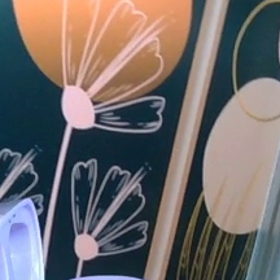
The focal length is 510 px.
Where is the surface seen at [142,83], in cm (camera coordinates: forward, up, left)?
(64.6, 6.9, -0.1)

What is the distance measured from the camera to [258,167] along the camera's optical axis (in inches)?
33.43

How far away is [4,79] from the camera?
1.693 ft

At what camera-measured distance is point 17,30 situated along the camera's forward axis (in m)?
0.518

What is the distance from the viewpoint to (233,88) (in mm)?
772

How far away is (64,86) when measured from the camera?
1.858 ft

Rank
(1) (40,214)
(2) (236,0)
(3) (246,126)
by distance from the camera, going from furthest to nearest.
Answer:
1. (3) (246,126)
2. (2) (236,0)
3. (1) (40,214)

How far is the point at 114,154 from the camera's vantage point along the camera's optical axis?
0.632 meters

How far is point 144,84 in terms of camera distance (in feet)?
2.131

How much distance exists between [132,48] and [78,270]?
27.7 centimetres

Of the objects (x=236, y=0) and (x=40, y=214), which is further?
(x=236, y=0)

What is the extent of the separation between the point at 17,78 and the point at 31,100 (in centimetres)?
2.9

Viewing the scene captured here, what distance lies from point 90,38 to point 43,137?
0.124 metres

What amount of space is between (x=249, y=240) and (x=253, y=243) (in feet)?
0.039

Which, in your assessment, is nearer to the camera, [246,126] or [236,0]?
[236,0]

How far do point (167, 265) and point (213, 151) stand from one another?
17.9 cm

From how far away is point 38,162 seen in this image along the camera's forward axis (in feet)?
1.826

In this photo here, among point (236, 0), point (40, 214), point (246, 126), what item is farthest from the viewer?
point (246, 126)

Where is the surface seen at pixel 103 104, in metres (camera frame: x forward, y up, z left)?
(0.608, 0.041, 0.044)

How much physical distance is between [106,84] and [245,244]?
0.407 metres

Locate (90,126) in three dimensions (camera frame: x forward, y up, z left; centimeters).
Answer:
(60.0, 1.5, 5.9)

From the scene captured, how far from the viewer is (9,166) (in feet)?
1.747
